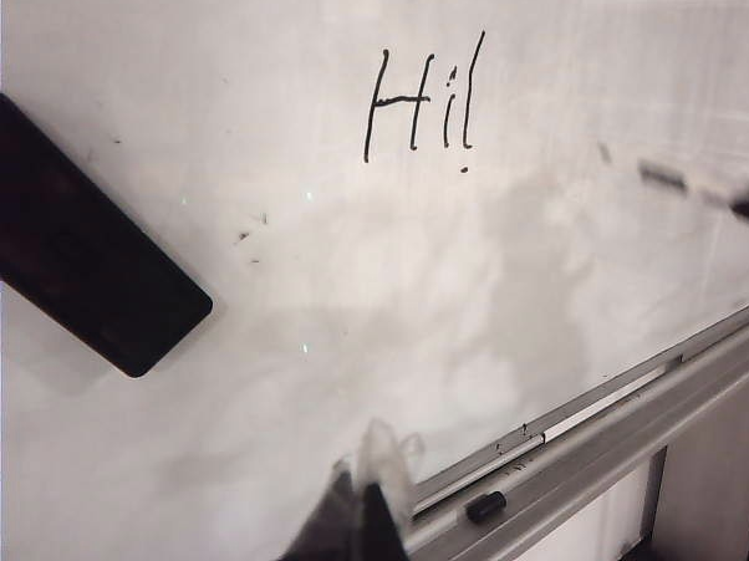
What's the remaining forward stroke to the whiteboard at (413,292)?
Around 262 mm.
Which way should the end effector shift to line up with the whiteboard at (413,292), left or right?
Right.
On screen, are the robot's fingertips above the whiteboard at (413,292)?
No.
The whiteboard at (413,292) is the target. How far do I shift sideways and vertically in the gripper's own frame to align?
10 mm right and 124 mm down.
